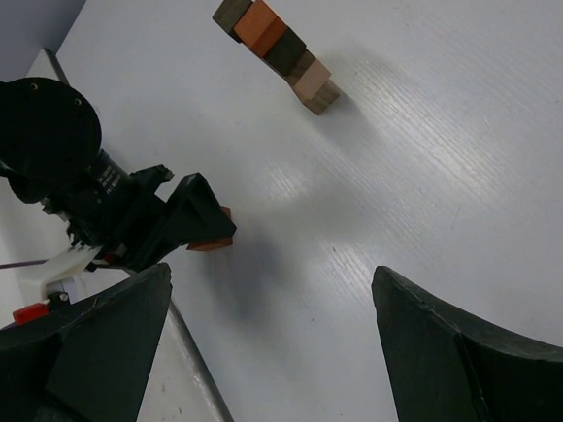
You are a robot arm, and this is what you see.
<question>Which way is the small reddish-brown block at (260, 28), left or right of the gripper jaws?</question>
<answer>left</answer>
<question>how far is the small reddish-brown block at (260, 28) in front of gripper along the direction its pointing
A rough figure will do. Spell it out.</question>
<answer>twenty centimetres</answer>
